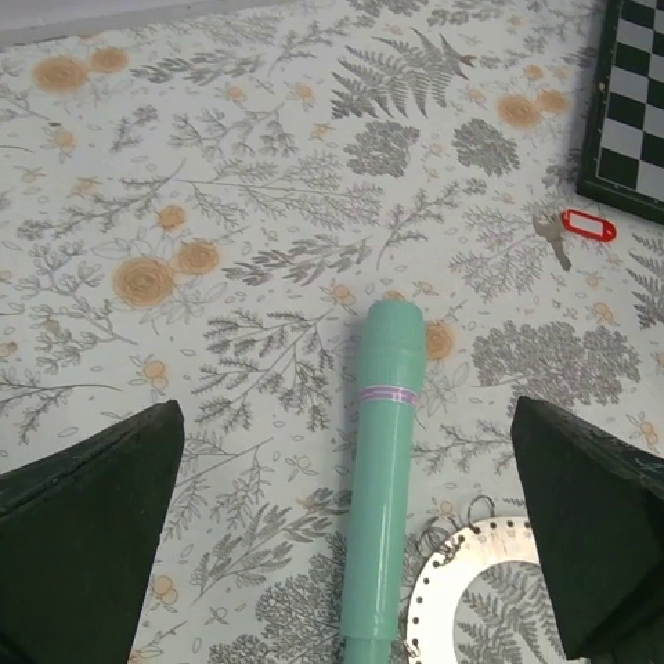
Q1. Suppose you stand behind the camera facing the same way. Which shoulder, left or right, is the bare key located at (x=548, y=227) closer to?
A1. right

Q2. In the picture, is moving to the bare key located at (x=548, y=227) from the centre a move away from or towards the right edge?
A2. towards

